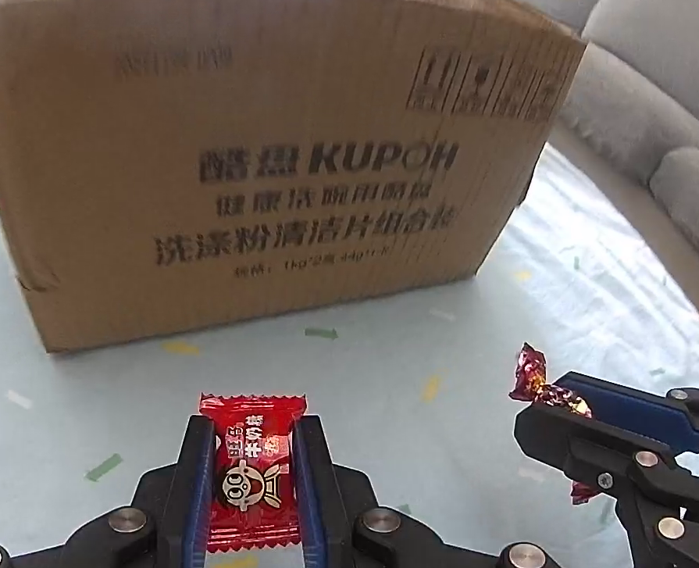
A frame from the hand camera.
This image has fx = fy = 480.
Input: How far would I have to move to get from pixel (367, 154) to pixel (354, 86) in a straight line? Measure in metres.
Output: Straight line: 0.029 meters.
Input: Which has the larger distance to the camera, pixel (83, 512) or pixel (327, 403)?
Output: Pixel (327, 403) is the farther one.
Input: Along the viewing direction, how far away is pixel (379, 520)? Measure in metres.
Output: Around 0.079 meters.
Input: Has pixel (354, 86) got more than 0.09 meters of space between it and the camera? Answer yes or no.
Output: yes
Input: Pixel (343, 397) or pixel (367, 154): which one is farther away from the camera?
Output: Pixel (343, 397) lies farther out.
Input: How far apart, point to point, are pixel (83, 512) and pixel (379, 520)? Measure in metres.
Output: That's roughly 0.121 meters.
